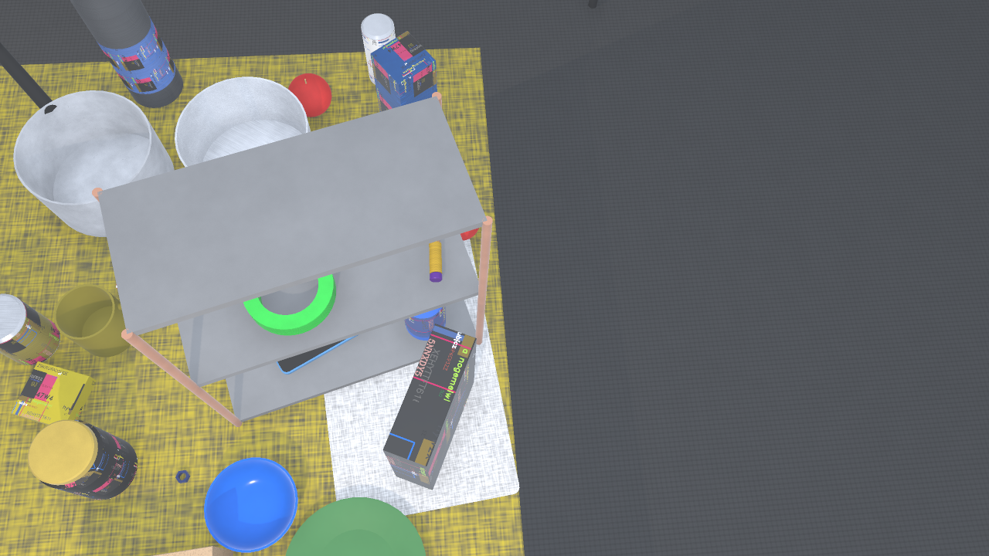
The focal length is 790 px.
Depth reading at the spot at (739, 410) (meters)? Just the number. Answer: 2.01
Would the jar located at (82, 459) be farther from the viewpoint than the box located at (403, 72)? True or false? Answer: False.
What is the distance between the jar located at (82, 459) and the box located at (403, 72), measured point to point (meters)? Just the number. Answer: 0.68
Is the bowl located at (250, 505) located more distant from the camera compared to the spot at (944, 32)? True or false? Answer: False.
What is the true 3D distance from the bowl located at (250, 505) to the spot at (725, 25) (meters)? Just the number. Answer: 2.07
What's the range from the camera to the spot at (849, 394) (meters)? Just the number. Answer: 2.04
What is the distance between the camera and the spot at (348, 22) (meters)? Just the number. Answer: 2.43
